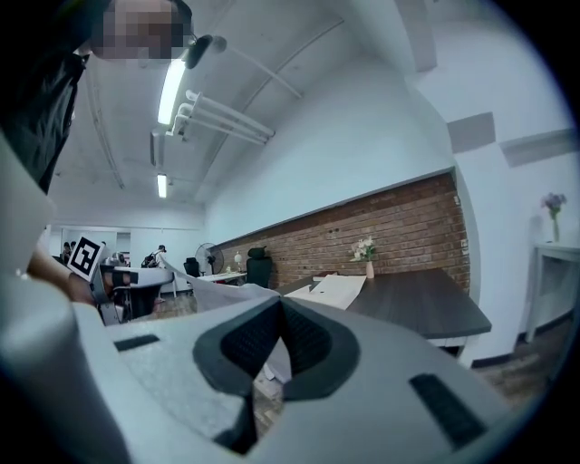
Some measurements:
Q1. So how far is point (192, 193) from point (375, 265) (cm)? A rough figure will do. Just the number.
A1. 506

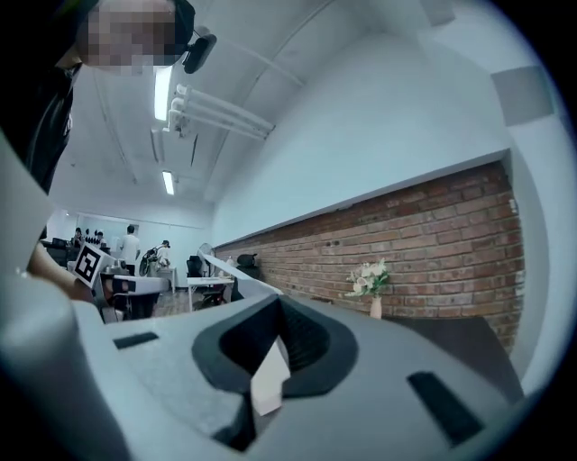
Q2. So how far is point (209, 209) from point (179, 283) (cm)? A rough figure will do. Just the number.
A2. 281

